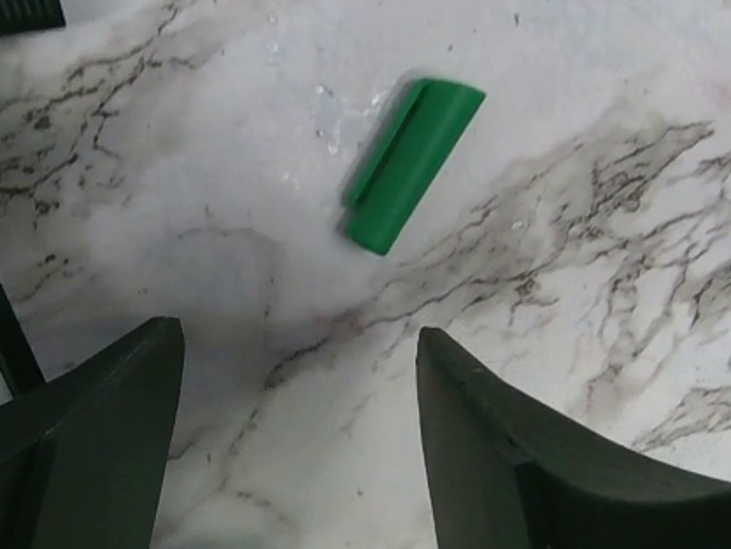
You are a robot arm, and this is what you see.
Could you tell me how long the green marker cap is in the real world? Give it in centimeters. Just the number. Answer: 4.0
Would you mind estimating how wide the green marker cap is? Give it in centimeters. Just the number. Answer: 1.4
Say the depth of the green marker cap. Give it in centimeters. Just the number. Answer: 14.8
